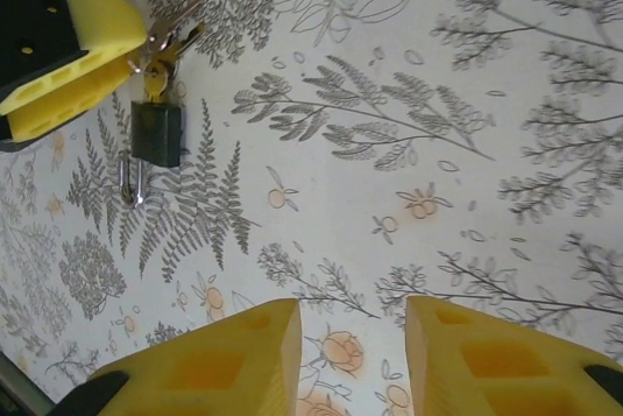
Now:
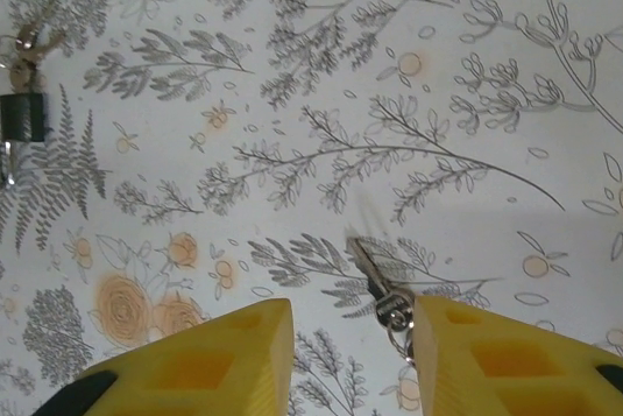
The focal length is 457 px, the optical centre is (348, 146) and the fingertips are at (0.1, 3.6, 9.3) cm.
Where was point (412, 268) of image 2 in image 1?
out of view
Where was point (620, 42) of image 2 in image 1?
out of view
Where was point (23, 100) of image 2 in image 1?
[159, 116]
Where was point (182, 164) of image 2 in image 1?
[356, 249]
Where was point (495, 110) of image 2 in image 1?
out of view
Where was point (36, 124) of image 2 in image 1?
[172, 147]
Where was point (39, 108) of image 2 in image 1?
[176, 126]
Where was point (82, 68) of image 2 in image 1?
[232, 86]
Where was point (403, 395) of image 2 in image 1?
out of view
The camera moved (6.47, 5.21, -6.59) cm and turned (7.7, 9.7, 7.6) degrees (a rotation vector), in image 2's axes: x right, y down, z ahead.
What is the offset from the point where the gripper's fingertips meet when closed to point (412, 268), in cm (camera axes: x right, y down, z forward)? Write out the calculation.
Same point in image 1: out of view, so can't triangulate
Estimated depth ≈ 18.4 cm
Right of the camera = (x - centre x) * depth / focal length = (412 - 348) * 18.4 / 457 = 2.6 cm
Down from the camera = (y - centre y) * depth / focal length = (268 - 146) * 18.4 / 457 = 4.9 cm
From the fingertips = (right, down, depth) - fingertips = (2.6, 4.9, 18.4) - (0.1, 3.6, 9.3) = (2.5, 1.3, 9.1) cm
Between the fingers? no
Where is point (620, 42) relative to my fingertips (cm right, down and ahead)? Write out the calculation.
Same point in image 1: out of view, so can't triangulate
Estimated depth ≈ 15.3 cm
Right of the camera = (x - centre x) * depth / focal length = (620 - 348) * 15.3 / 457 = 9.1 cm
Down from the camera = (y - centre y) * depth / focal length = (42 - 146) * 15.3 / 457 = -3.5 cm
From the fingertips = (right, down, depth) - fingertips = (9.1, -3.5, 15.3) - (0.1, 3.6, 9.3) = (9.0, -7.1, 6.0) cm
Between the fingers? no
